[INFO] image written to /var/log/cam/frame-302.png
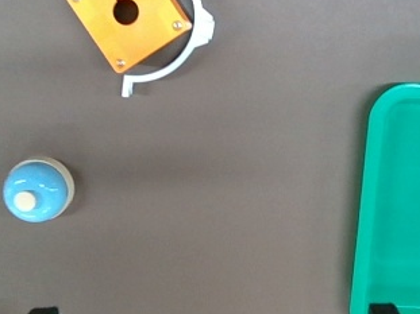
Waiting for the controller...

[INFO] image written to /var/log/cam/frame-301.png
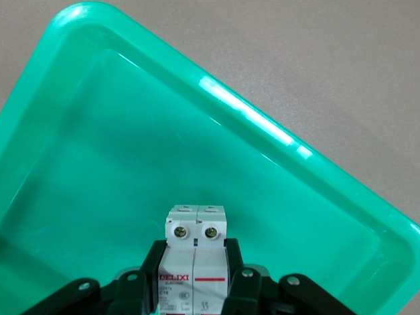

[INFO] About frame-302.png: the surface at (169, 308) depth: 57 cm
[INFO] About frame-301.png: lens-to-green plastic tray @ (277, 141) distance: 18 cm
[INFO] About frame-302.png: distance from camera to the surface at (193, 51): 49 cm
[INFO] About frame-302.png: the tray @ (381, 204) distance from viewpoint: 51 cm
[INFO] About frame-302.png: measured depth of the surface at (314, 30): 47 cm
